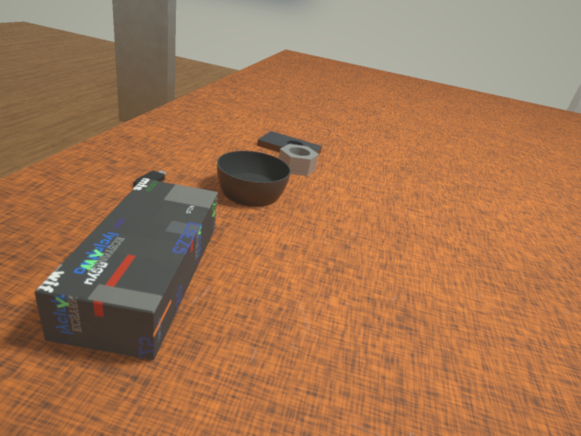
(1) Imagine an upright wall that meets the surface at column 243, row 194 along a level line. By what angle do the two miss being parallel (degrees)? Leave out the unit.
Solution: 15
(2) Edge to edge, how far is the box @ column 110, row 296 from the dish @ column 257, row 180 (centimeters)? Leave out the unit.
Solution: 4.3
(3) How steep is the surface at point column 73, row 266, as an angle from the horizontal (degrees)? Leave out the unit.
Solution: 0
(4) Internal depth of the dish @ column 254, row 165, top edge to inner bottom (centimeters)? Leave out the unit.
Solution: 2.2
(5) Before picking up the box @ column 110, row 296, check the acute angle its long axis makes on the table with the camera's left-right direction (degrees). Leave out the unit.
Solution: 85
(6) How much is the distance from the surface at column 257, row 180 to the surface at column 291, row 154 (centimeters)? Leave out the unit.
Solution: 6.0
